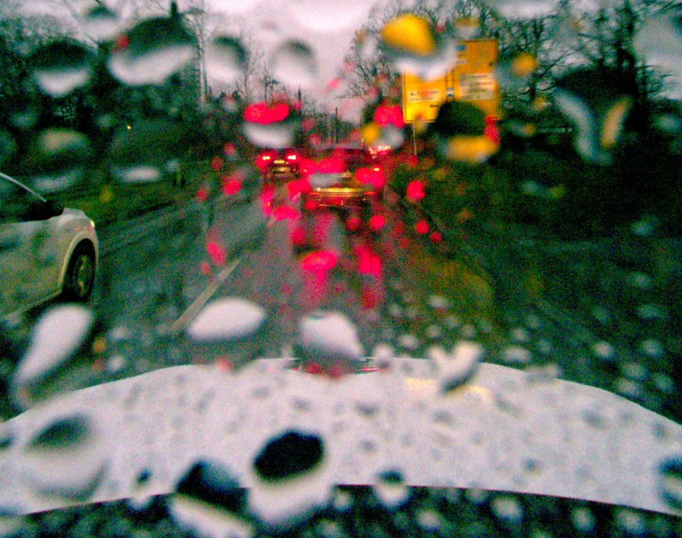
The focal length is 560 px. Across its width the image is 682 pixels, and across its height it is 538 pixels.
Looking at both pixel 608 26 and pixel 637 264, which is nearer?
pixel 637 264

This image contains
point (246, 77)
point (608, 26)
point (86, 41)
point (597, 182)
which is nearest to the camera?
point (86, 41)

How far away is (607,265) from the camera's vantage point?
6.93 metres

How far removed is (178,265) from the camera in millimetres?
7392

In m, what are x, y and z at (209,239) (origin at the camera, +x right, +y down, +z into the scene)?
(-2.21, -0.51, 9.36)

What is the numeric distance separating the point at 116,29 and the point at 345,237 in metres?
7.97

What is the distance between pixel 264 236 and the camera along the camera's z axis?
454 inches

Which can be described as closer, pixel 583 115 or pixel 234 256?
pixel 234 256

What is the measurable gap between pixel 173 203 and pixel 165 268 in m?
8.47

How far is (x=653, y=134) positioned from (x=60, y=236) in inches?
1319

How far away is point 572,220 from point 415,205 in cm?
296

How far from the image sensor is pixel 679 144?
29054 mm

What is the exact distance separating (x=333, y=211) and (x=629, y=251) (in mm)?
5694

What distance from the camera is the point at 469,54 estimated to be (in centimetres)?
1950

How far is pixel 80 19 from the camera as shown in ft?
40.5

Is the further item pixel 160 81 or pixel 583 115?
pixel 160 81

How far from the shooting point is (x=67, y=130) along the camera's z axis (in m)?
57.1

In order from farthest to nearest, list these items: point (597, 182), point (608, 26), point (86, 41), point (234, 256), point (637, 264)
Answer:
point (608, 26) → point (597, 182) → point (86, 41) → point (234, 256) → point (637, 264)

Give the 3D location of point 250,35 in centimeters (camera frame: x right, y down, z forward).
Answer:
(-403, -1012, 2307)

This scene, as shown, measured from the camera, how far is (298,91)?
66.4ft

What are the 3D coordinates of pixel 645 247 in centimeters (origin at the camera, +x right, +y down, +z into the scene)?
(411, -33, 782)

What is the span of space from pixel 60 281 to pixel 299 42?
54.9 ft

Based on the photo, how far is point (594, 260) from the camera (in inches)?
284
